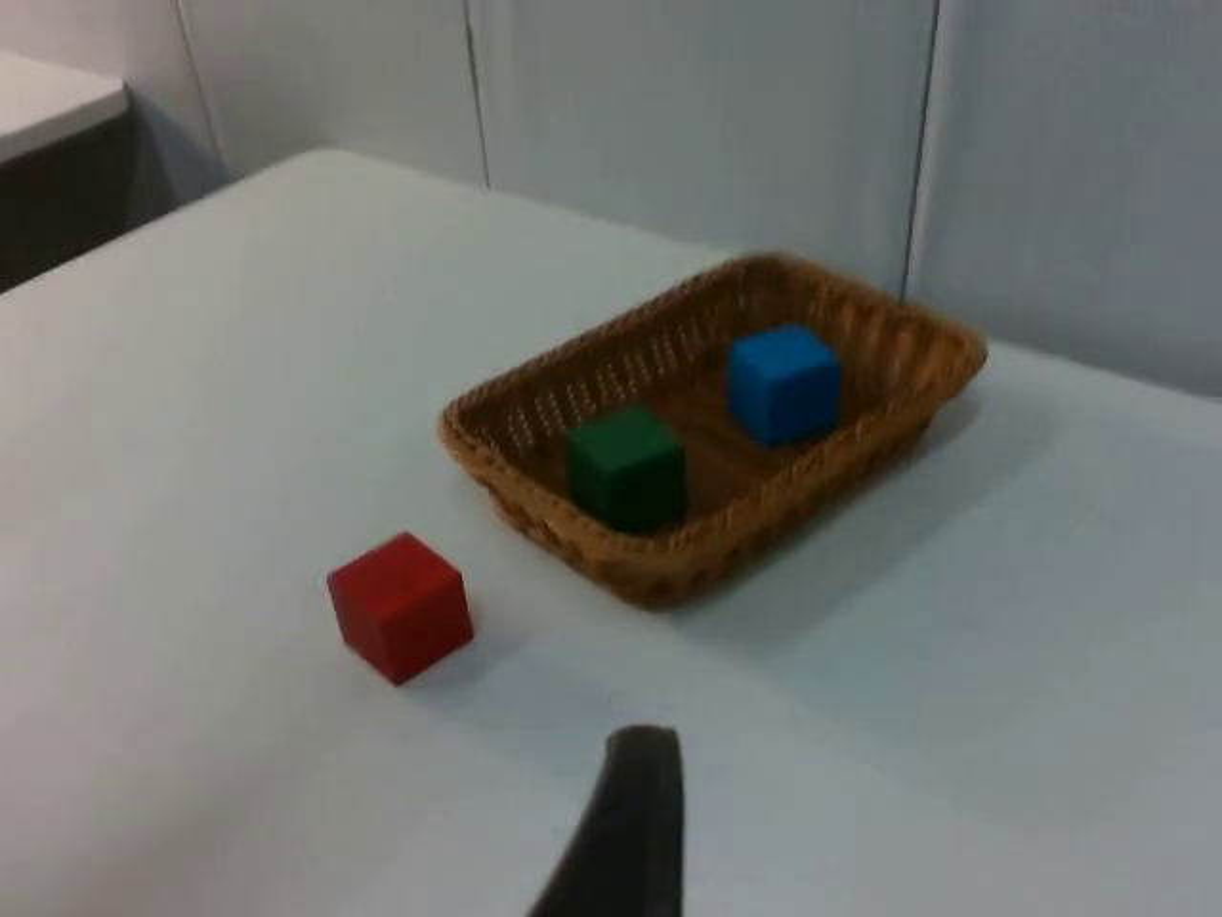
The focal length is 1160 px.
how long the basket in real life
In m, please.
~0.286 meters

between the basket and the red cube which is further from camera
the basket

